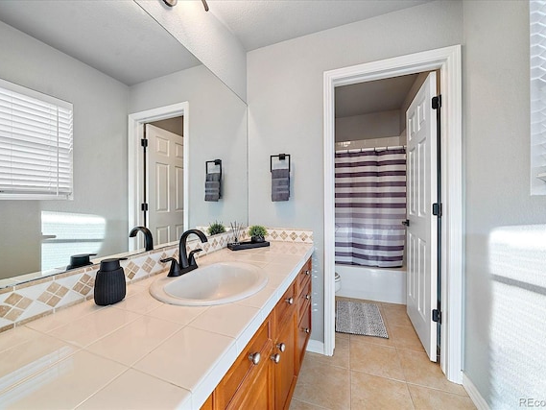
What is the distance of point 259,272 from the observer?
1.08m

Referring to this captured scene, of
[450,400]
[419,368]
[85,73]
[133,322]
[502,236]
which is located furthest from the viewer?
[419,368]

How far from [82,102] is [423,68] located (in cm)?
189

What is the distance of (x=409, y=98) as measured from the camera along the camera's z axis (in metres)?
2.64

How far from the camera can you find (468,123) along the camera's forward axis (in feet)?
4.51

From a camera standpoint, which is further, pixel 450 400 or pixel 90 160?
pixel 450 400

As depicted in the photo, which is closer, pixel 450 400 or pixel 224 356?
pixel 224 356

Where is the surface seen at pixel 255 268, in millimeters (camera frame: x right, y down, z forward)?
(-84, 308, 1135)

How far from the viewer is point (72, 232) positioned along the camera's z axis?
0.80 metres

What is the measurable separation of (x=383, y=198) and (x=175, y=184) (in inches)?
98.3

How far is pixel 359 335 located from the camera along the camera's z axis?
6.39 ft

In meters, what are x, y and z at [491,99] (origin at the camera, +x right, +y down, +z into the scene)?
(1.10, -0.53, 1.17)

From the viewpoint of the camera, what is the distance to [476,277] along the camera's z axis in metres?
1.33

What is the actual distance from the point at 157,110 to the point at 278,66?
1.11 meters

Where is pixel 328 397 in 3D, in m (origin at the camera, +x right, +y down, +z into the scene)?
(0.32, 1.12, 1.36)

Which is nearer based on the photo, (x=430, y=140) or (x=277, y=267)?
(x=277, y=267)

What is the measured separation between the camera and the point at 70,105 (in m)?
0.79

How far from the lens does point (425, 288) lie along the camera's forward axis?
68.1 inches

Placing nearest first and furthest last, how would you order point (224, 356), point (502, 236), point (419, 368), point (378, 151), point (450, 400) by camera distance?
point (224, 356) < point (502, 236) < point (450, 400) < point (419, 368) < point (378, 151)

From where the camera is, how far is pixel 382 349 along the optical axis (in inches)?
69.5

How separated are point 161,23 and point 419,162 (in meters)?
1.94

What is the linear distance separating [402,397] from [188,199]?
1.71 m

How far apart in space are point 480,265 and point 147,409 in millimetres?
1628
